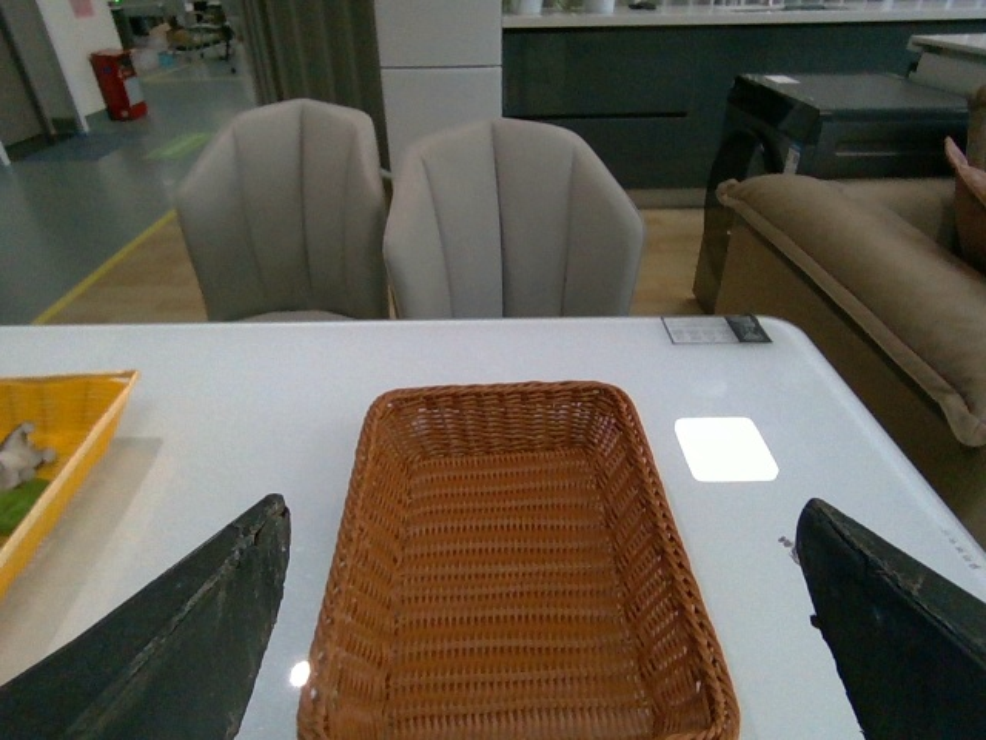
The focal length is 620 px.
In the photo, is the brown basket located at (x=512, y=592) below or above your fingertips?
below
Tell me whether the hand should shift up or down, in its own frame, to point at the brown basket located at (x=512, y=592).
down
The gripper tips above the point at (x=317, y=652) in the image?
yes
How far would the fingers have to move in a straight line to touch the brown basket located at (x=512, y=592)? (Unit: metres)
approx. 0.390 metres
